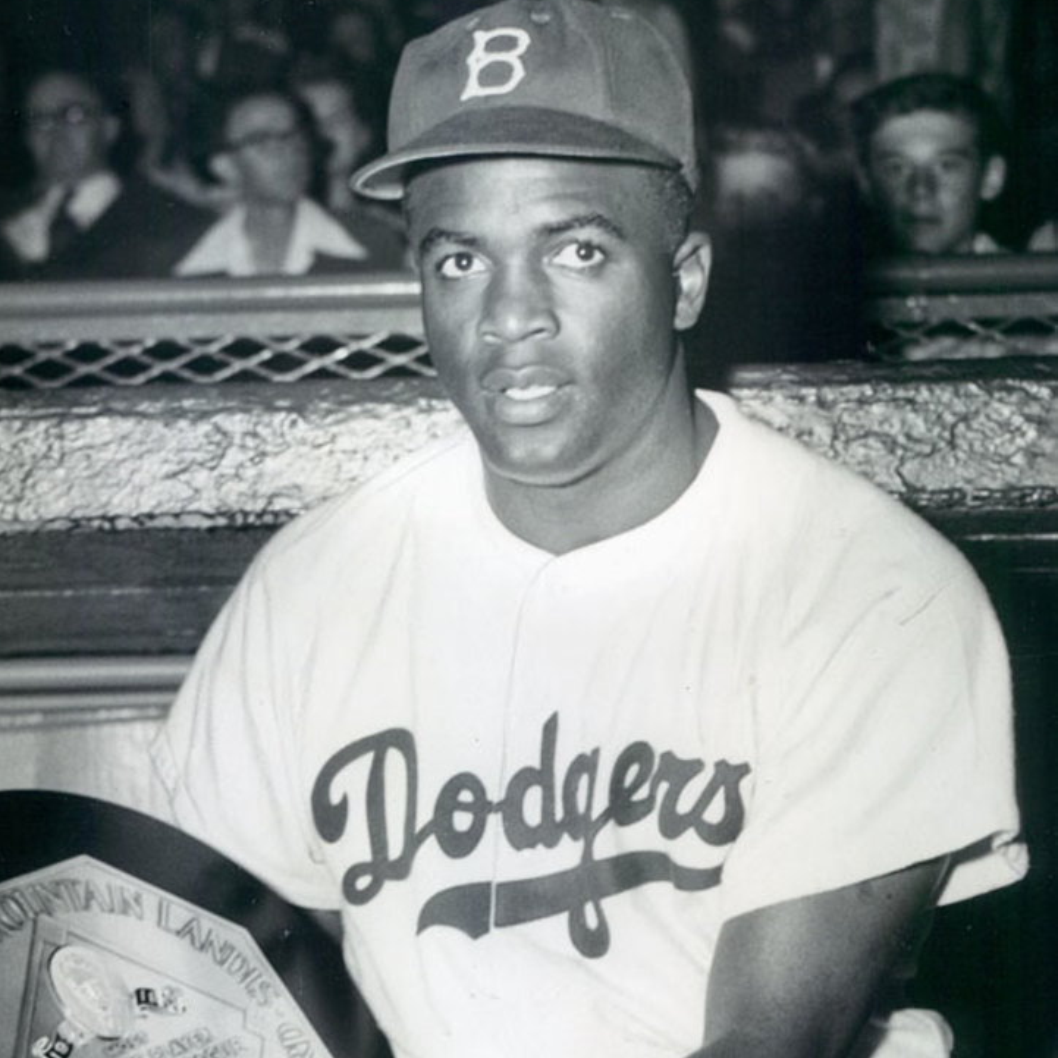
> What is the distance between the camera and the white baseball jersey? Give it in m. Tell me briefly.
Looking through the camera, the white baseball jersey is about 1.63 metres away.
